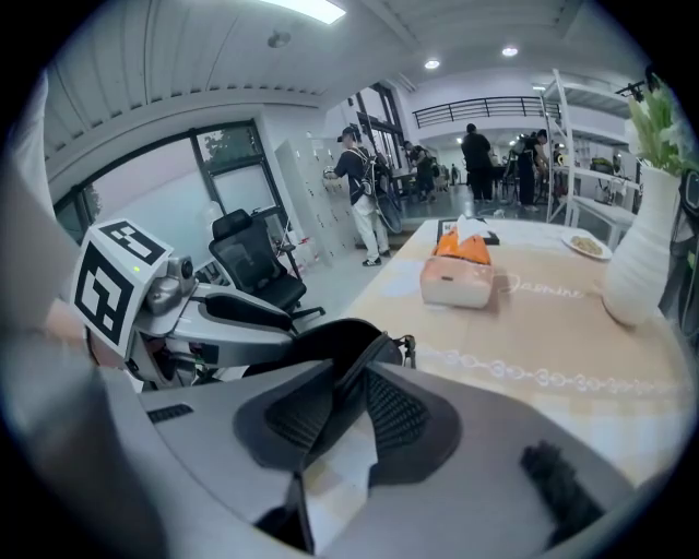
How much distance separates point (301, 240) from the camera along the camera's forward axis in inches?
90.53

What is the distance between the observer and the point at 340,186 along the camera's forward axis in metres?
2.289

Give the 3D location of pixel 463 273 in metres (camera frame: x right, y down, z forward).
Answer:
(0.138, -0.011, 0.182)

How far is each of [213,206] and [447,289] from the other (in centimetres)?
202.8

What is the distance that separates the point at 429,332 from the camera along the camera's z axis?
0.188 meters

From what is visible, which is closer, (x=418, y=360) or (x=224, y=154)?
(x=418, y=360)

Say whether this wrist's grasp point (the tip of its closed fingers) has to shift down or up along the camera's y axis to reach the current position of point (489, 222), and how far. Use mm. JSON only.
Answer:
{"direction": "up", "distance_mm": 243}

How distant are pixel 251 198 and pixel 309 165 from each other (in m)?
0.972

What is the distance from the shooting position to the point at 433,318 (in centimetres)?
20.4

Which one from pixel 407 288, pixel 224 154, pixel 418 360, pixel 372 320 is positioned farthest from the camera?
pixel 224 154

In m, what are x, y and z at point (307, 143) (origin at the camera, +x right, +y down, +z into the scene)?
(-0.596, -1.840, 1.762)

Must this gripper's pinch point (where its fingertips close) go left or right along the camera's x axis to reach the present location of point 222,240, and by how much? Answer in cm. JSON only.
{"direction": "left", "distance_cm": 108.7}

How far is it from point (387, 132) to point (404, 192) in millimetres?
1785

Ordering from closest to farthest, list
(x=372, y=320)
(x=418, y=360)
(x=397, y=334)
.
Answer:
(x=418, y=360) < (x=397, y=334) < (x=372, y=320)

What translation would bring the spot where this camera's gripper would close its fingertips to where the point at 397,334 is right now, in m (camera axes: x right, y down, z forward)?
(0.064, 0.014, 0.094)

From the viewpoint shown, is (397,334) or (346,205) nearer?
(397,334)

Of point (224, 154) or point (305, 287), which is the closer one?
point (305, 287)

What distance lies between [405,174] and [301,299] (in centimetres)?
345.3

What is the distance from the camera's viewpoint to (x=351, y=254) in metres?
2.554

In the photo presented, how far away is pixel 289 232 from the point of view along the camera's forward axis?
7.880 ft

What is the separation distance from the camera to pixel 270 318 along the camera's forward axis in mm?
177

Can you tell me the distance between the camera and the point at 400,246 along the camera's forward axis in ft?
7.193

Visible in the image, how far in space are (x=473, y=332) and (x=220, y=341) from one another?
0.251 m

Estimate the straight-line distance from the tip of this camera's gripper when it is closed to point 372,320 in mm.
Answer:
132

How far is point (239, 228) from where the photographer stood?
3.978 feet

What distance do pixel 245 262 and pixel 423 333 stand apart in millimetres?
1507

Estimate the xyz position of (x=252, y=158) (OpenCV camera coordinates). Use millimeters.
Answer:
(-1454, -1804, 1853)
